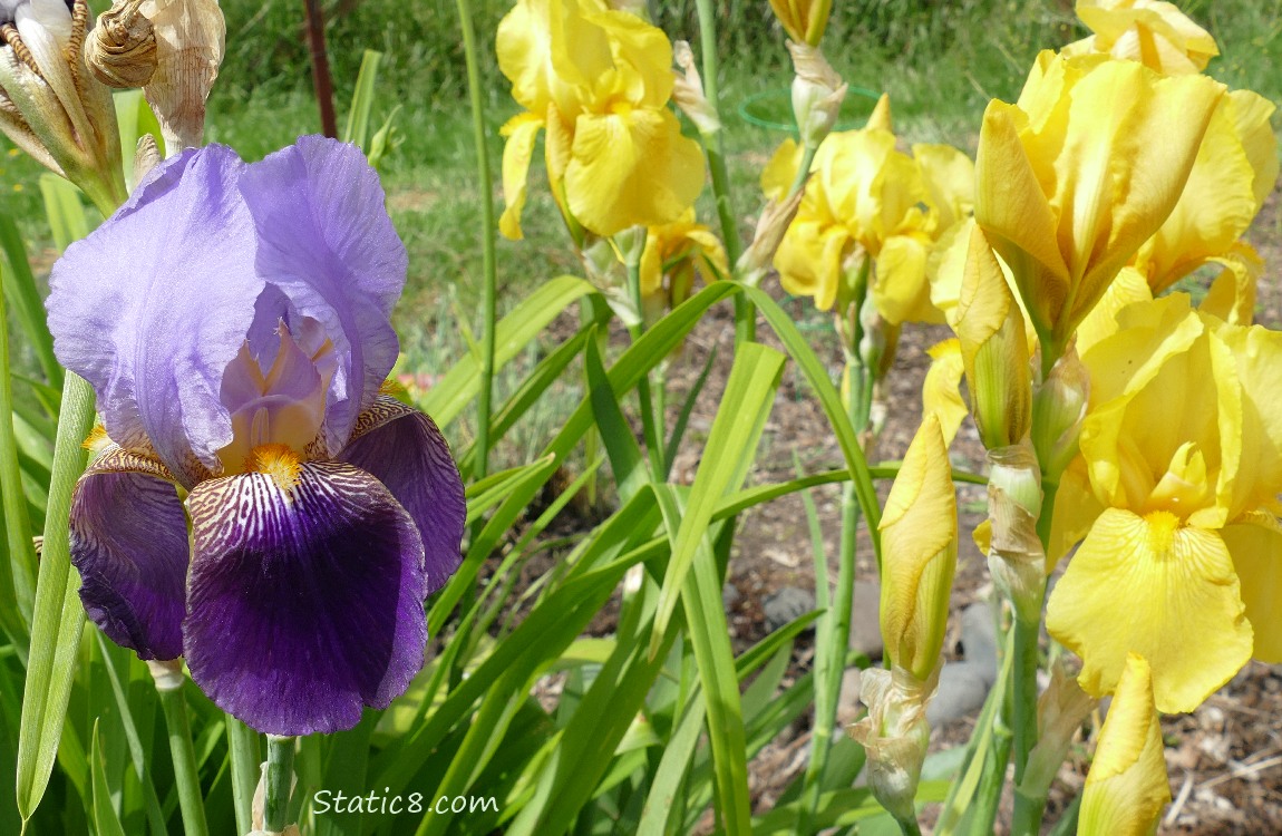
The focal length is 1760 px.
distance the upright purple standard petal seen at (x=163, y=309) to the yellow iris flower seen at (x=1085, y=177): 212 mm
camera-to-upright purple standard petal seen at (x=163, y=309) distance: 376 mm
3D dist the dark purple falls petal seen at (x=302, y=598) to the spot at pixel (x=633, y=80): 285 mm
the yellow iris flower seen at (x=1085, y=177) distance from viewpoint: 412 mm
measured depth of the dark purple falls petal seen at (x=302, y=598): 375 mm
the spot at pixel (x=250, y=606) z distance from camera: 372 mm
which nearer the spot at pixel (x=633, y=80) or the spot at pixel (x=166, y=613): the spot at pixel (x=166, y=613)
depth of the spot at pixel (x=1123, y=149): 410 mm
